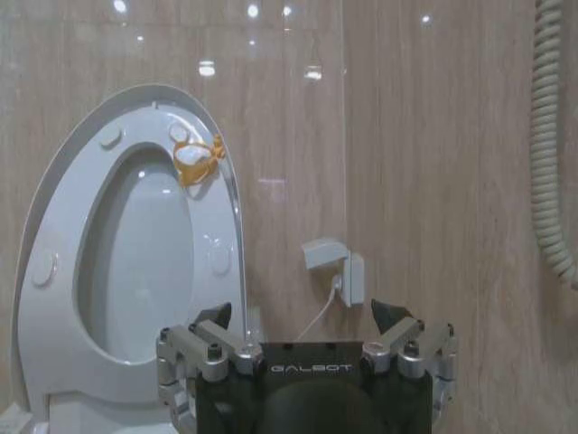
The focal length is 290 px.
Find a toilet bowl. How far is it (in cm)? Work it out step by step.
Location: (129, 250)
Opposite edges: (19, 260), (242, 258)
Apparent span = √((242 - 19)² + (260 - 258)²) = 223 px
Physical span ≈ 39.7 cm
Distance from the camera = focal length · physical span / apparent span = 290 · 39.7 / 223 = 51.6 cm
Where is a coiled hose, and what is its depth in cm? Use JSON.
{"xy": [558, 257], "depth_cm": 25.1}
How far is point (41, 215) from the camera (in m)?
0.535
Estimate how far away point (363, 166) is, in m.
0.726
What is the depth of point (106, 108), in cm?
59.6
